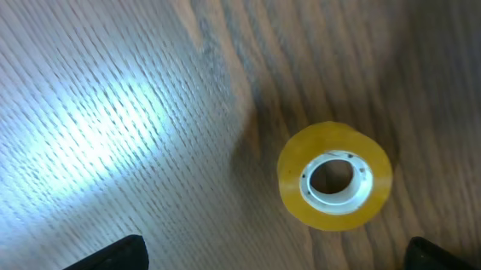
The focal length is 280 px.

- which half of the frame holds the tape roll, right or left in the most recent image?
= right
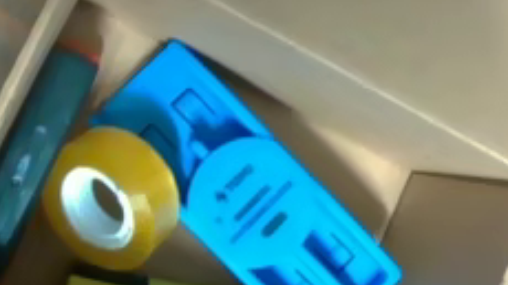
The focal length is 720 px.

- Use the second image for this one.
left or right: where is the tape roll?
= left
